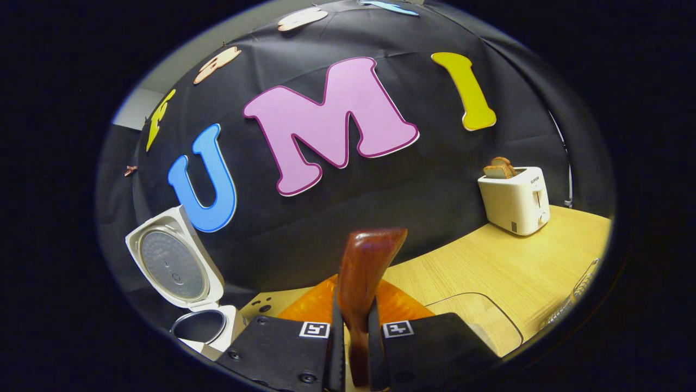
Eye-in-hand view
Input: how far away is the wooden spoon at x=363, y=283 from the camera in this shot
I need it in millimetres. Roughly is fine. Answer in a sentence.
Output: The wooden spoon at x=363, y=283 appears at a camera distance of 79 millimetres.
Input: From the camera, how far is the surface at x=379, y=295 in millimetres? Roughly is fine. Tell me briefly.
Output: The depth of the surface at x=379, y=295 is 102 millimetres.
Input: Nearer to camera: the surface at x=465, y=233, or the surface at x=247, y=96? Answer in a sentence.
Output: The surface at x=465, y=233 and the surface at x=247, y=96 differ in depth, and the closer of them is the surface at x=247, y=96.
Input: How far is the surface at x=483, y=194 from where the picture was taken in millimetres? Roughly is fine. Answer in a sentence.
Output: Along the camera's viewing axis, the surface at x=483, y=194 is 418 millimetres out.
